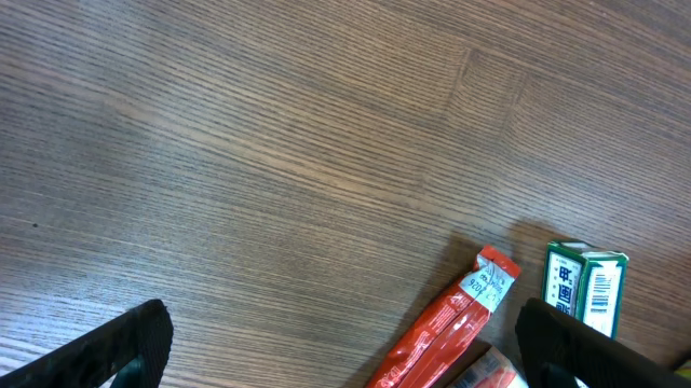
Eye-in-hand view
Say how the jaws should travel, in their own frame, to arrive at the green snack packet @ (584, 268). It's 12.8 cm to the right, 4.6 cm down and 7.9 cm forward.
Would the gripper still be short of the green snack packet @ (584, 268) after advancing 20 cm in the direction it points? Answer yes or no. No.
